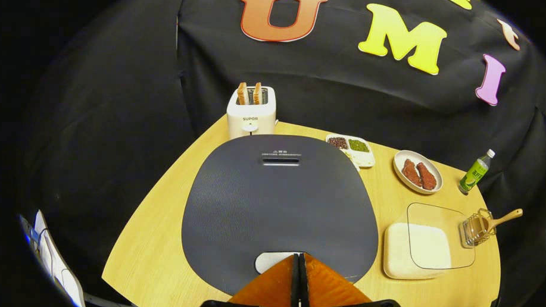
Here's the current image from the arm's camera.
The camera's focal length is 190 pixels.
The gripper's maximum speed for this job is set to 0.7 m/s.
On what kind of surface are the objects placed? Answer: A light wood-coloured table
I'd like the distance from the camera to the white toaster @ (250, 112). Measure in mm. Answer: 417 mm
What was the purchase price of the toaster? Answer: Cannot be determined from the photo
Depth of the divided snack dish @ (351, 148) from the viewer? Measure in mm. Answer: 541 mm
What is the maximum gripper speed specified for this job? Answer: The maximum gripper speed is 0.7 m/s.
Need depth of the surface at (406, 228) from the camera. Measure in mm. Answer: 273 mm
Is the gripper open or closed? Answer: The gripper appears to be closed.
In this photo, does the spot @ (270, 259) lie less than 200 mm from the point the shot was taken from? Reply YES or NO. Answer: YES
